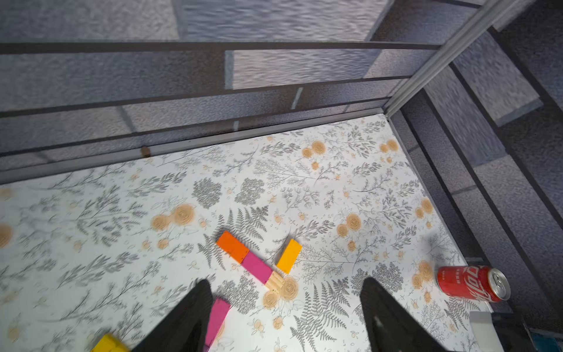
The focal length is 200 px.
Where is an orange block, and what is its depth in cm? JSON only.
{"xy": [227, 242], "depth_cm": 38.4}
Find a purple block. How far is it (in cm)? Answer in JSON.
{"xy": [253, 263], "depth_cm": 38.4}
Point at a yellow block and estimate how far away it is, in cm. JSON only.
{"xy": [292, 251], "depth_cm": 41.4}
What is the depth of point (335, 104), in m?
0.595
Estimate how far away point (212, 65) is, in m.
0.336
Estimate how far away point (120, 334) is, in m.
0.308
